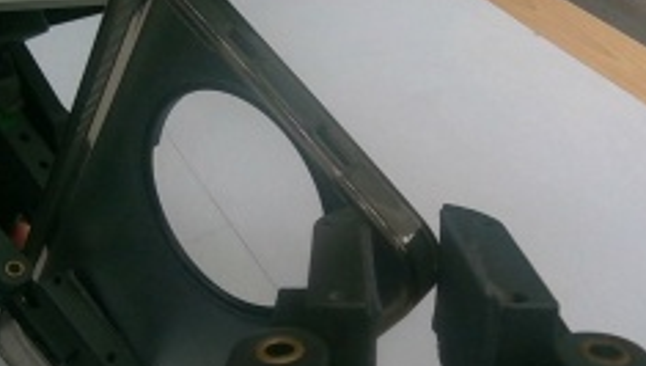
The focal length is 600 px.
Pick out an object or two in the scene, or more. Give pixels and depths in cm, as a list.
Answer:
- case (108, 260): 16.2 cm

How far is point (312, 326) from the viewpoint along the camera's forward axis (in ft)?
0.245

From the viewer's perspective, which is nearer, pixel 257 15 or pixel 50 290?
pixel 50 290

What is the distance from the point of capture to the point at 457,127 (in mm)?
399

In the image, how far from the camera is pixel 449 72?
442 mm

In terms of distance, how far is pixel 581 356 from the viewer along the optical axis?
0.067 metres

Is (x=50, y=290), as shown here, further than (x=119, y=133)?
Yes

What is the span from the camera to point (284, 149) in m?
0.381

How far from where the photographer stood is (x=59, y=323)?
6.66 inches

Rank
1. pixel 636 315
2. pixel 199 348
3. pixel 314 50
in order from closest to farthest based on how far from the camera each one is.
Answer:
pixel 199 348 → pixel 636 315 → pixel 314 50

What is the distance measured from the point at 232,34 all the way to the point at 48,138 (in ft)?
0.386

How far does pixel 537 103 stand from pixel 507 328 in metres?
0.379

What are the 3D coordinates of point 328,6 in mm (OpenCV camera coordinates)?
(5, -143, 502)

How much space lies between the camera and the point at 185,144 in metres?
0.384

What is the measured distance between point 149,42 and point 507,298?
0.080 metres

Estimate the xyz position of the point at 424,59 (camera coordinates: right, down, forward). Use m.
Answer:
(0.077, -0.092, 0.454)

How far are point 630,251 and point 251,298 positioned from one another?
212 millimetres

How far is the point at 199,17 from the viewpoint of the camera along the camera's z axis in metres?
0.107
